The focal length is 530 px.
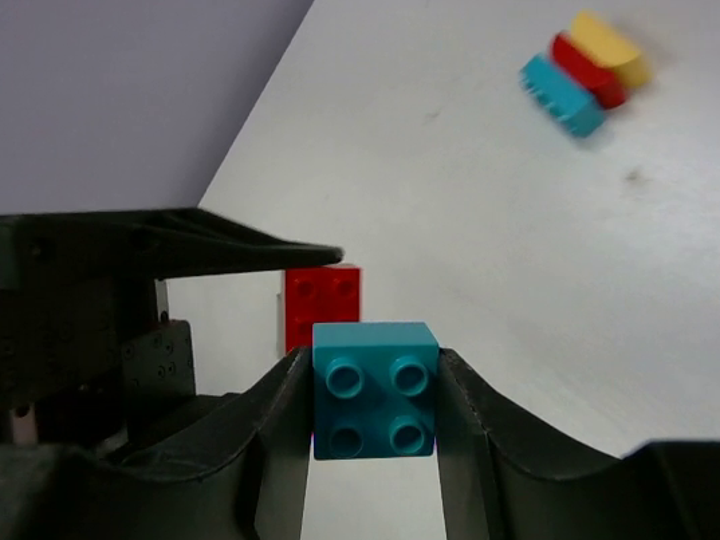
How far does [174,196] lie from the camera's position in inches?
29.56

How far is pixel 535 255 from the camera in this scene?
0.376 metres

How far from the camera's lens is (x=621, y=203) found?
0.345m

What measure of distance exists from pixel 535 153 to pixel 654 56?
0.099 metres

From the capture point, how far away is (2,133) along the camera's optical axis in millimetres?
602

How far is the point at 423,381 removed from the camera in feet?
0.426

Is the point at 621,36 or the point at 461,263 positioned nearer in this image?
the point at 621,36

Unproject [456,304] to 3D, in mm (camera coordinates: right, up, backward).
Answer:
(75, -27, -410)

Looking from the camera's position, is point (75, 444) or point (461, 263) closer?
point (75, 444)

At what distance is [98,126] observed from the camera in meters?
0.652

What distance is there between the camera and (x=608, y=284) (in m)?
0.337

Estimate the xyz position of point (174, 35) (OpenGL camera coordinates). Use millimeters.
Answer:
(-222, 282, -643)

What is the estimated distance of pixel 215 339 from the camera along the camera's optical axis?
2.008 feet

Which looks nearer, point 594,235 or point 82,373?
point 82,373

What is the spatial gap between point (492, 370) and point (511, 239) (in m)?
0.098

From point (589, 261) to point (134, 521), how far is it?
34.9 cm

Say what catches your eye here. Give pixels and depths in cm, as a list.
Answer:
- cyan brick (376, 395): 13.1 cm

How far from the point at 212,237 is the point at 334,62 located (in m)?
0.456
